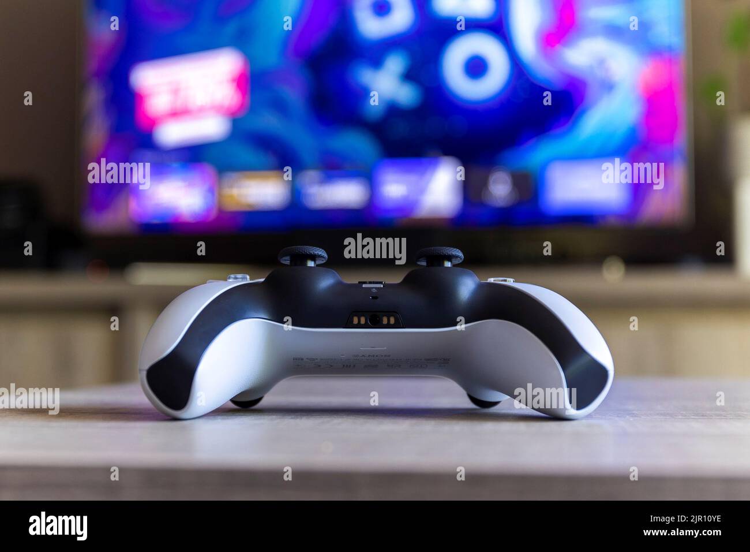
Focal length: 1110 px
[request] From this vantage point, how far off is the controller analog stick at (302, 256)?
Options: 40.4 cm | 72.2 cm | 129.0 cm | 230.4 cm
[reply] 40.4 cm
[request] Need to know how long the controller analog stick at (302, 256) is before moving on.
[reply] 1.8 cm.
